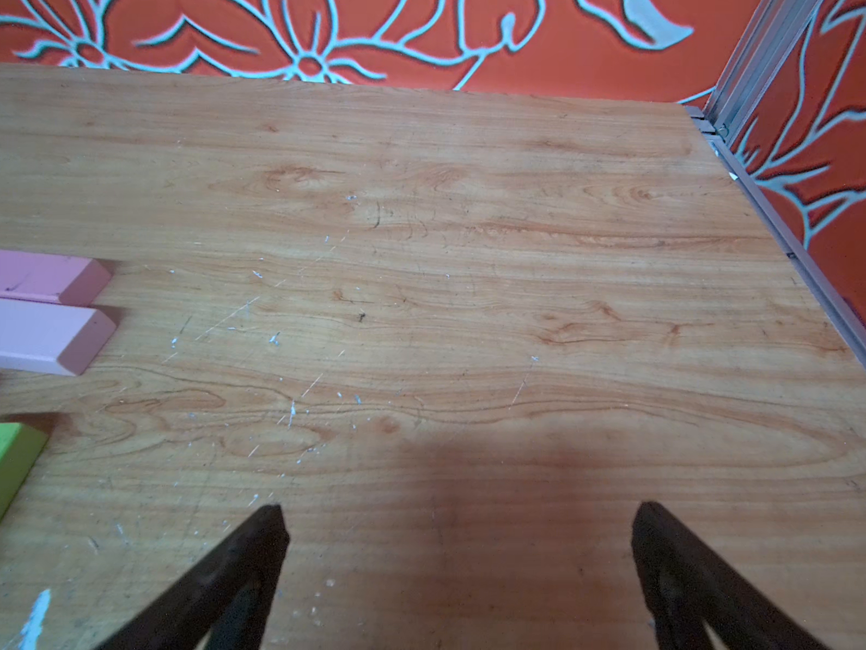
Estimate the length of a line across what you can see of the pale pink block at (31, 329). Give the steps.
Real span ≈ 3.3 cm
Edge pixels: (27, 370), (34, 302)
Apparent span = √((34 - 27)² + (370 - 302)²) = 68 px
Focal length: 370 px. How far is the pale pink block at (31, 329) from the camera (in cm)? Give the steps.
Depth = focal length · real span / apparent span = 370 · 3.3 / 68 = 18.0 cm
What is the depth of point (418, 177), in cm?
29.4
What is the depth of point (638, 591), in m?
0.141
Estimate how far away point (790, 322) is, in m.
0.227
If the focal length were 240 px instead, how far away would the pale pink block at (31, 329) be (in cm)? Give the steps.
Depth = focal length · real span / apparent span = 240 · 3.3 / 68 = 11.6 cm
